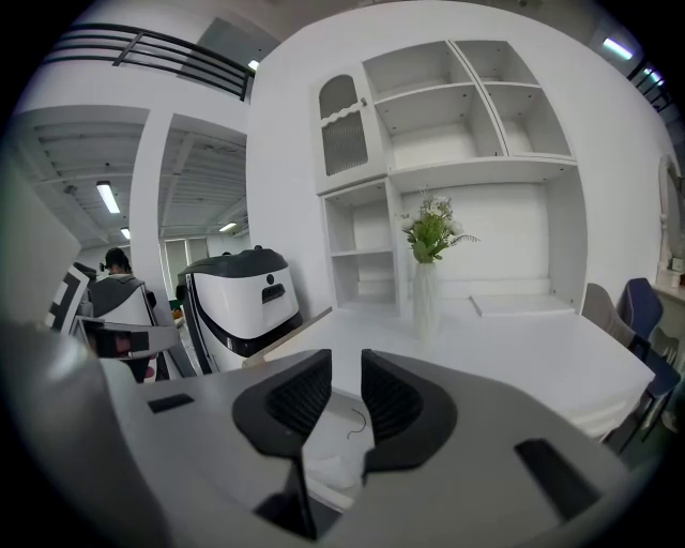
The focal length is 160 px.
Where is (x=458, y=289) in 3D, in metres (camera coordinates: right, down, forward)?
(0.505, 0.072, 0.645)

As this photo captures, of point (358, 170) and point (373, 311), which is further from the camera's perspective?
point (373, 311)

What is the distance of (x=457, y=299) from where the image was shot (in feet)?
2.064

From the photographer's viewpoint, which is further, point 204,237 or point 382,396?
point 204,237

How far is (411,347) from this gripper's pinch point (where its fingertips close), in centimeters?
34.6

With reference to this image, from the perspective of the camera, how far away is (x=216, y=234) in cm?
513.6

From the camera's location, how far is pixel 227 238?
17.670 feet

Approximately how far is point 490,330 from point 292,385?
1.782ft

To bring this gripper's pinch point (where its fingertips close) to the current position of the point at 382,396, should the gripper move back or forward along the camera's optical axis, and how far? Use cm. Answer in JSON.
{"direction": "back", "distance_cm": 2.8}

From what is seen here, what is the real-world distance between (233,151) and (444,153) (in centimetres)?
252.1

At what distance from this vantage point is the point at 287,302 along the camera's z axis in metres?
0.893

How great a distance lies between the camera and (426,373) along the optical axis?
2.83 inches

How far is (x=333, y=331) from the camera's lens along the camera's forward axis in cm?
51.8

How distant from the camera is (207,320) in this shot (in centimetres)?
61.5

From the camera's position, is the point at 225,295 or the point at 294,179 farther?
the point at 294,179

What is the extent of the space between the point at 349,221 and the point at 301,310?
2.454 ft

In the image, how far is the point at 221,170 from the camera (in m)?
1.994

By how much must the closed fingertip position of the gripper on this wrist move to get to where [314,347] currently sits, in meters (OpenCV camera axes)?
(-0.085, 0.157, 0.326)

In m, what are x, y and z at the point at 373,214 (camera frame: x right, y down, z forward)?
(0.133, -0.298, 0.785)

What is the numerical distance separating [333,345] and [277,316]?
0.494 m

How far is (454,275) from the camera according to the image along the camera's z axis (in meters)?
0.658

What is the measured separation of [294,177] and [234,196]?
131.60 inches

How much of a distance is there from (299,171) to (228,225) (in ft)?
16.989

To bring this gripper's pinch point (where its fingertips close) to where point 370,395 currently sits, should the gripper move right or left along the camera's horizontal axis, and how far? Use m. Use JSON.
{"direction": "right", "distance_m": 0.023}

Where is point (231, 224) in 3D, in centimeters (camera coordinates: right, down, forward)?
(-376.5, -162.0, 455.3)

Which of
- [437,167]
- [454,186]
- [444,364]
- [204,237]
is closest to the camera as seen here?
[444,364]

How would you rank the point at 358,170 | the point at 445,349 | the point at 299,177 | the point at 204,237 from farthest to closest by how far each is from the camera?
the point at 204,237
the point at 299,177
the point at 358,170
the point at 445,349
